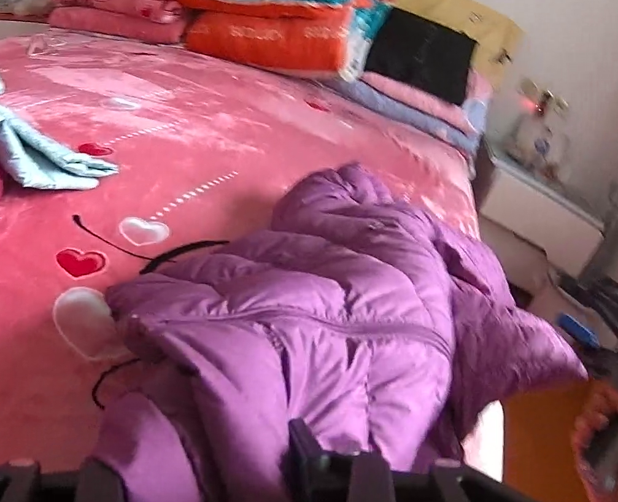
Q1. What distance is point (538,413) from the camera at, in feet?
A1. ~4.3 feet

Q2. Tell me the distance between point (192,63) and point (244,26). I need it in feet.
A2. ~0.8 feet

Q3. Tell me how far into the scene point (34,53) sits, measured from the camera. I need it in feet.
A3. ~3.6 feet

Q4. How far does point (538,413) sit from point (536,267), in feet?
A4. ~1.8 feet

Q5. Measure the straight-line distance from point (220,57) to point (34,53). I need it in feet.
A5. ~2.0 feet

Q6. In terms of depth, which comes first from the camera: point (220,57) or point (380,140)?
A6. point (380,140)

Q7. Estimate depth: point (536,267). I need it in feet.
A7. ~5.3 feet

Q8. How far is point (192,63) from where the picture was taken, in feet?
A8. ~4.2 feet

